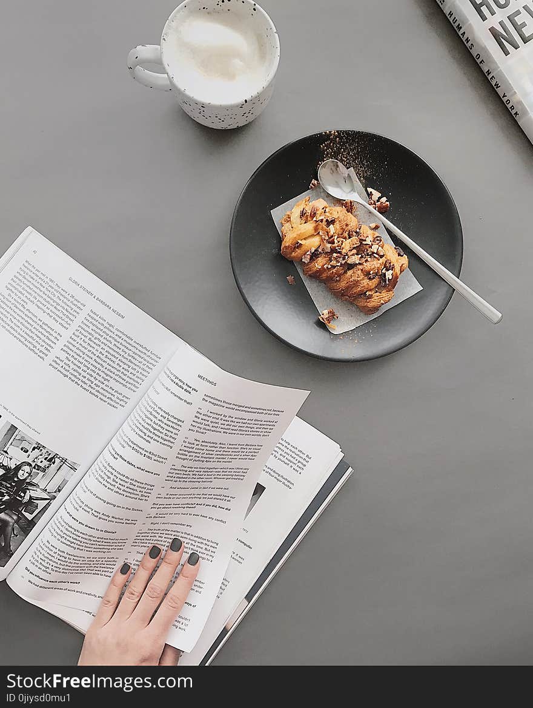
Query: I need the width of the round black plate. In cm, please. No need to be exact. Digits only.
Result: 20
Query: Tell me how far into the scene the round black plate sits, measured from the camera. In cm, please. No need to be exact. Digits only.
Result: 72
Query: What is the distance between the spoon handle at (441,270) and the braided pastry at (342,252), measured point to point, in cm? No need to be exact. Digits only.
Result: 9
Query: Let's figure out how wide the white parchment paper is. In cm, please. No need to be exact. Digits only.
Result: 8
